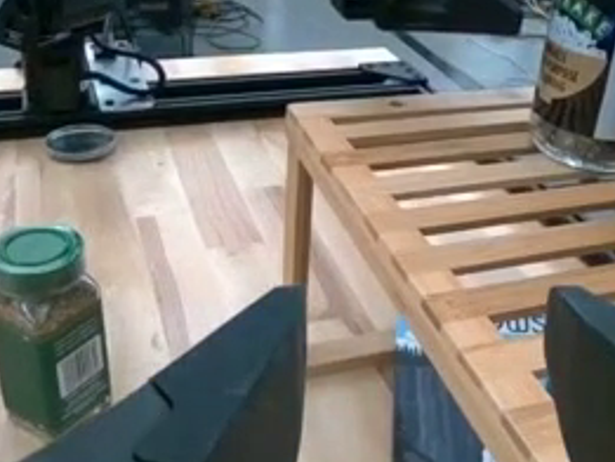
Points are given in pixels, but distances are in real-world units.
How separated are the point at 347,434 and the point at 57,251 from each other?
0.18 metres

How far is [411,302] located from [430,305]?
0.039ft

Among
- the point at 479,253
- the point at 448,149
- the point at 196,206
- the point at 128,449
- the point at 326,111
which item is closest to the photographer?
the point at 128,449

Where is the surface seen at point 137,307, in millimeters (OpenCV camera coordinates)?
(-110, 50, 513)

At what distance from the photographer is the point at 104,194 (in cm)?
63.3

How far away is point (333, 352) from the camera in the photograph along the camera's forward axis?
0.47m

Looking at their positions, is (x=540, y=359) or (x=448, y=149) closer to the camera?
(x=540, y=359)

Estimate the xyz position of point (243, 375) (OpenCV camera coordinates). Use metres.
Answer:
(-0.006, 0.014, 0.077)

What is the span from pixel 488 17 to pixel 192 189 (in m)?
0.37

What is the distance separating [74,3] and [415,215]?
0.47m

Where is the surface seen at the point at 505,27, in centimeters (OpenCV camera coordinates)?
(8.7, -8.9, 32.8)

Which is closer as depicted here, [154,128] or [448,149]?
[448,149]

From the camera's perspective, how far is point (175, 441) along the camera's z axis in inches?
2.59

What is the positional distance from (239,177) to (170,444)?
1.988 ft

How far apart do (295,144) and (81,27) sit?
0.39m

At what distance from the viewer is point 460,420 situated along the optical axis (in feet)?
1.35

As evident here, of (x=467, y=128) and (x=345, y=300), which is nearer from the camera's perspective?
(x=467, y=128)

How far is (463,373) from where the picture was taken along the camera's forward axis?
22.8 centimetres

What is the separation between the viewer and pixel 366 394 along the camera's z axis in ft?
1.47

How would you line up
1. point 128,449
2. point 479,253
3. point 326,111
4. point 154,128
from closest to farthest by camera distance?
1. point 128,449
2. point 479,253
3. point 326,111
4. point 154,128

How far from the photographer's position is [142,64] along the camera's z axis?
0.84 m

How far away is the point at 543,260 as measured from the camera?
276 mm

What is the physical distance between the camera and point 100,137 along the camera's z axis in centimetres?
70.5
